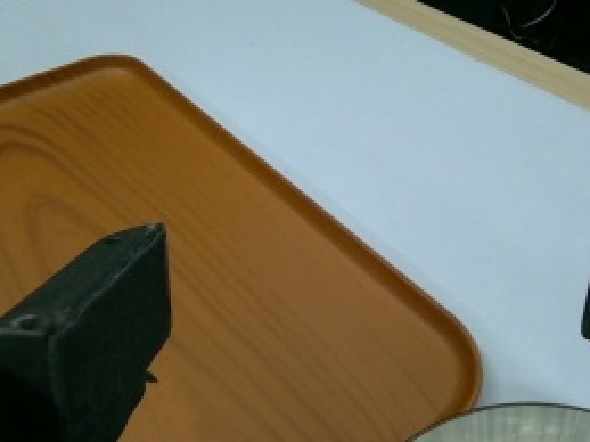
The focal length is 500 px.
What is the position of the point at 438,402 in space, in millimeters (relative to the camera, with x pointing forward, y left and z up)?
(214, -63, -79)

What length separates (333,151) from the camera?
0.339 m

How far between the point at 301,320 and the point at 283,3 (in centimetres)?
37.8

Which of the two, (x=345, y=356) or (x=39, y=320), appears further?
(x=345, y=356)

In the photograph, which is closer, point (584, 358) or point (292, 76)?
point (584, 358)

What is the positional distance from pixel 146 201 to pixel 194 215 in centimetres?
3.3

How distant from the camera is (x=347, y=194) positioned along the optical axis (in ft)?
1.014

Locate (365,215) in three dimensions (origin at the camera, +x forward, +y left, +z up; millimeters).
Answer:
(297, -43, 3)

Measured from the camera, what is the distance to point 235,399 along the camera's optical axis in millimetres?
218

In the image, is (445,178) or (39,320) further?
(445,178)

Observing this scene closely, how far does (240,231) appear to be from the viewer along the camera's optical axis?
287 millimetres

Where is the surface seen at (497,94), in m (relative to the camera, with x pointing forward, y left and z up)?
(0.384, -0.163, 0.101)

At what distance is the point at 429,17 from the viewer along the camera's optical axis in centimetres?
51.9

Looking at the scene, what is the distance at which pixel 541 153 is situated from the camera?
33.4 centimetres

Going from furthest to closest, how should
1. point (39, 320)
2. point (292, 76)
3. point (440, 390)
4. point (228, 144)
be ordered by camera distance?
point (292, 76) → point (228, 144) → point (440, 390) → point (39, 320)

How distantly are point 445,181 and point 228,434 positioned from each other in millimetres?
200

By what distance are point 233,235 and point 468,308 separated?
0.133 m

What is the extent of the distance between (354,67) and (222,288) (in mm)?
242

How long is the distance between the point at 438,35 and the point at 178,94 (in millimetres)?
276

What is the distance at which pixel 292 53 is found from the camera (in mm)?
431

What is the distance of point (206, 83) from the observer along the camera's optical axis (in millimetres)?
401

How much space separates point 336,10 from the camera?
491 mm

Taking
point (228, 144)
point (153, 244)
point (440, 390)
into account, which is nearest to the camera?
point (153, 244)
